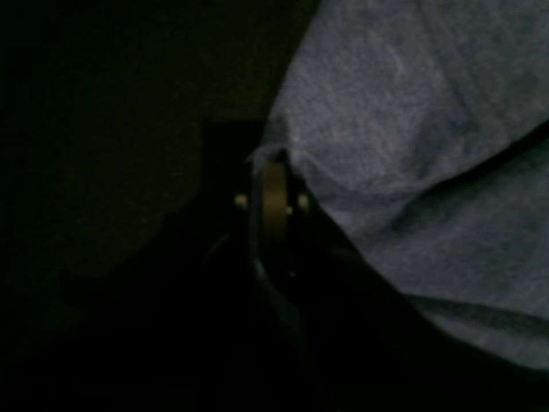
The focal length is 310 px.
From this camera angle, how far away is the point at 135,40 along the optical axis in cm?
14.8

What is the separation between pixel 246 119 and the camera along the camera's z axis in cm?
12.9

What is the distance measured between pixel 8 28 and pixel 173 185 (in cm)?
14.5

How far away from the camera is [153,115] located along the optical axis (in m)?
0.14

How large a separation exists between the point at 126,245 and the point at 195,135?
0.06m

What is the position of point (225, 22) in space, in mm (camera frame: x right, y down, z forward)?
(-22, -81, 137)

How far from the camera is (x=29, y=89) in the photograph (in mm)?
160

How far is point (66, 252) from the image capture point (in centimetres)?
14.2

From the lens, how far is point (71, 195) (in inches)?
5.71

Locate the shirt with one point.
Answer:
(410, 115)

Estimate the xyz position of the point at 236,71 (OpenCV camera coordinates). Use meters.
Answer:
(-0.016, -0.058, 0.133)

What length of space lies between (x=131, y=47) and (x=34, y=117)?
2.51 inches

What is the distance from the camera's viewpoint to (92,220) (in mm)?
141

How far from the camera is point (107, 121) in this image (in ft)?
0.48

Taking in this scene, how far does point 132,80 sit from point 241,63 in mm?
54
